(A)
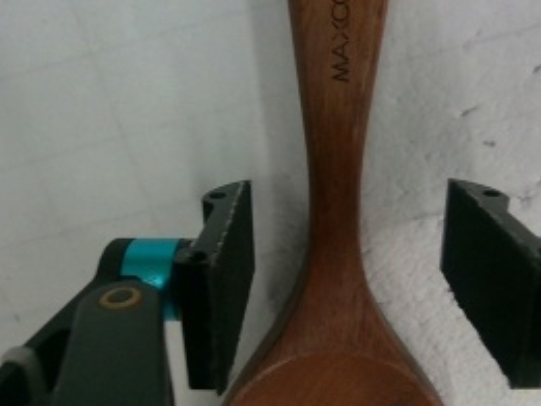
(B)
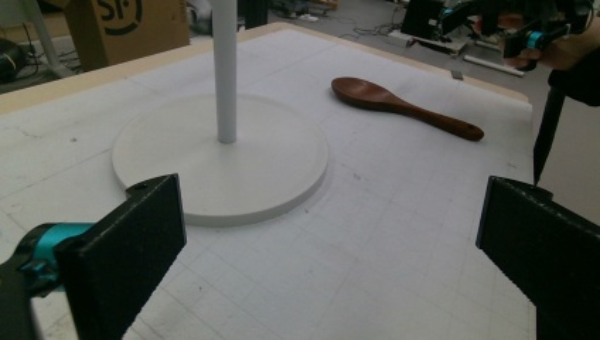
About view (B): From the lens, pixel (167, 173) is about 26.0cm away.
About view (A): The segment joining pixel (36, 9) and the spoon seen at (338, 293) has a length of 9.1cm.
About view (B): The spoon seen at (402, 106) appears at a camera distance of 42.4cm.
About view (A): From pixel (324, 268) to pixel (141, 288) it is 3.8cm.
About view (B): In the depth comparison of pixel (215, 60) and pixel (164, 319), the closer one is pixel (164, 319).
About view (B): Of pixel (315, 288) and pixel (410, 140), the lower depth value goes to pixel (315, 288).
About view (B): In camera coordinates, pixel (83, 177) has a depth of 25.8cm.
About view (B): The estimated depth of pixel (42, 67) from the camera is 172.2cm.
